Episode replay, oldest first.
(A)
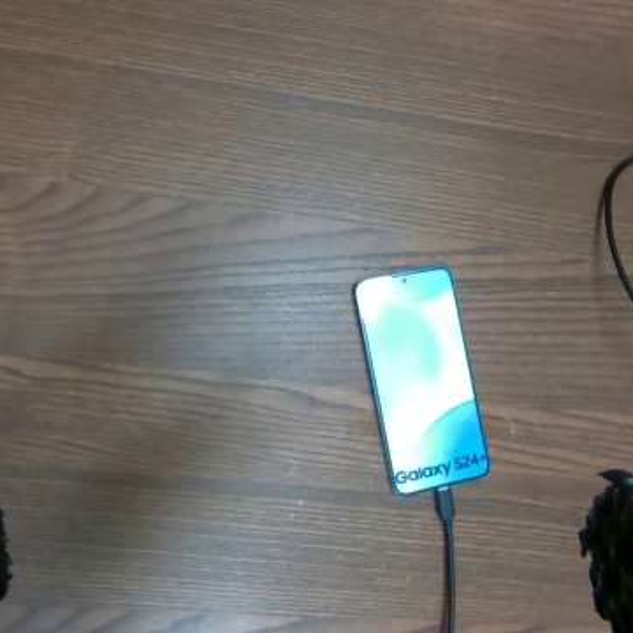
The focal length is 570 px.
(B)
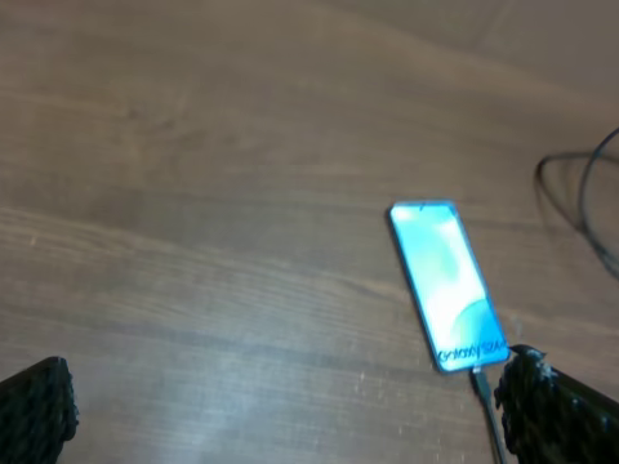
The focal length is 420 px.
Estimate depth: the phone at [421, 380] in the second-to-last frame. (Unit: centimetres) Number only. 41.5
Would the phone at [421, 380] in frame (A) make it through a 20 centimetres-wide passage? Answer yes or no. yes
